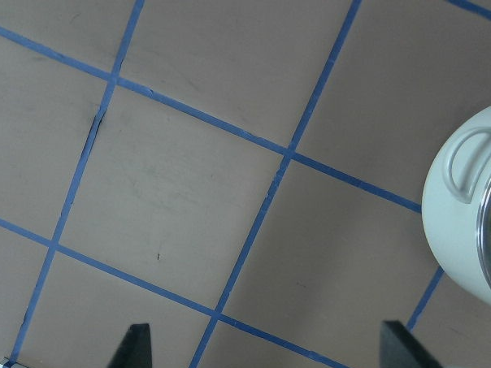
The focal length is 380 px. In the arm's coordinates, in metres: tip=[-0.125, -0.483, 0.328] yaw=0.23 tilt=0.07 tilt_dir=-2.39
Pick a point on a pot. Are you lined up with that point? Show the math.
Pot: pixel (457, 187)
Where the gripper would land: (257, 205)
Offset right in the picture ≈ 0.196 m
Offset up in the picture ≈ 0.036 m
Picture right, in the arm's axes = (cos(yaw), sin(yaw)) = (cos(0.23), sin(0.23)) = (0.974, 0.228)
Picture up, in the arm's axes = (-sin(yaw), cos(yaw)) = (-0.228, 0.974)
Move = offset right * picture right + offset up * picture up = 0.196 * (0.974, 0.228) + 0.036 * (-0.228, 0.974) = (0.183, 0.080) m
New position = tip + move = (-0.125, -0.483) + (0.183, 0.080) = (0.058, -0.403) m
Distance to move = sqrt(0.183^2 + 0.080^2) = 0.200 m
Lined up (within 0.02 m)? 0.200 >= 0.02, so no
